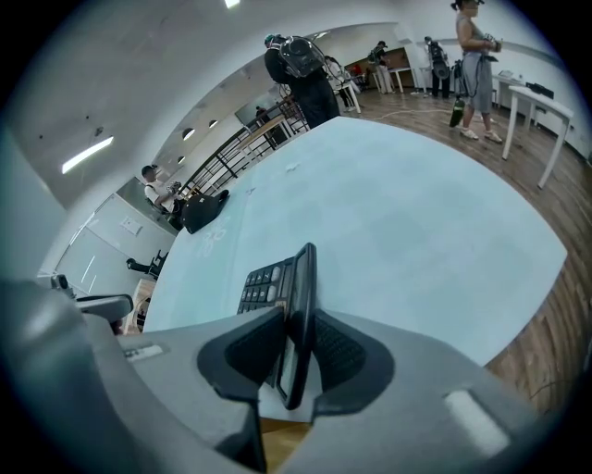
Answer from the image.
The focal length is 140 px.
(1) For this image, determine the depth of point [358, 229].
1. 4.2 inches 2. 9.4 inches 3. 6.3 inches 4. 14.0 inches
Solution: 3. 6.3 inches
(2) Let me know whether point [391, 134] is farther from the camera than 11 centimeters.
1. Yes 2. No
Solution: 1. Yes
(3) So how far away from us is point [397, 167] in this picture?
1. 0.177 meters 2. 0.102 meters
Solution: 1. 0.177 meters
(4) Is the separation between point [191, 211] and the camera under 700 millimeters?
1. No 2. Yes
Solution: 2. Yes
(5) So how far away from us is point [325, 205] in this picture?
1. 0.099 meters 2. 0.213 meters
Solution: 2. 0.213 meters
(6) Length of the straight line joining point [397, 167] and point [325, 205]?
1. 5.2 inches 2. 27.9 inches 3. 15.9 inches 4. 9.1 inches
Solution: 1. 5.2 inches
